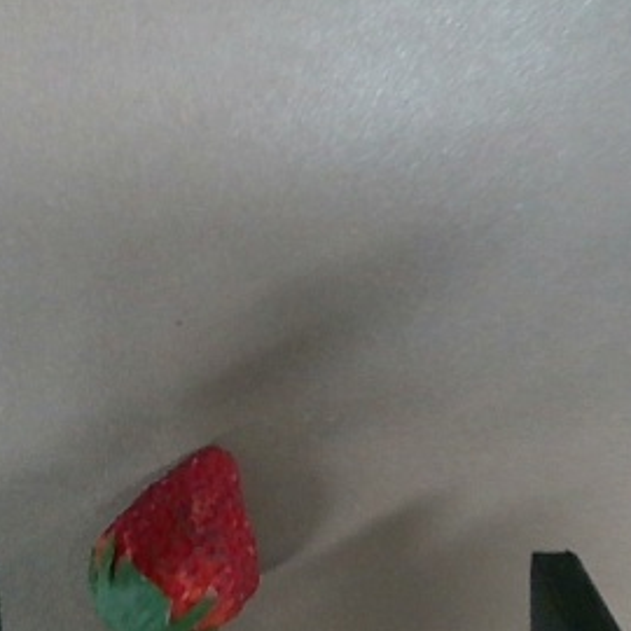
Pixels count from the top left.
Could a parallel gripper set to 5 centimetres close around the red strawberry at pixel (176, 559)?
yes

